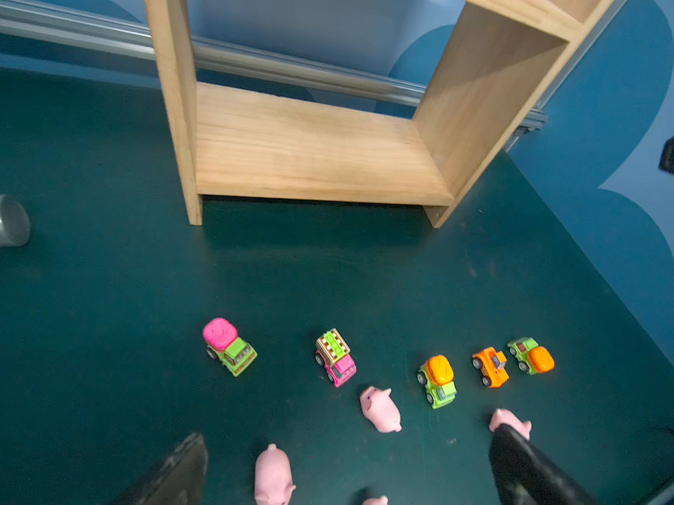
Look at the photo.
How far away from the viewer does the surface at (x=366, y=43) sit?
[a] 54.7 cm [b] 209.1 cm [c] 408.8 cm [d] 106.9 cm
[a] 54.7 cm
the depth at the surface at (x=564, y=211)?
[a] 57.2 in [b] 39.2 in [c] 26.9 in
[c] 26.9 in
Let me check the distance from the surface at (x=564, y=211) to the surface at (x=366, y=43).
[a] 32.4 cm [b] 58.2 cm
[b] 58.2 cm
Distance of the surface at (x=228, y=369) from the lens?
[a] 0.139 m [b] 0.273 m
[b] 0.273 m
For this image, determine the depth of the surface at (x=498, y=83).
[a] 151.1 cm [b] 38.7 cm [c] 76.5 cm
[b] 38.7 cm
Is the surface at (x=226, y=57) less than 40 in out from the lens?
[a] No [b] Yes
[b] Yes
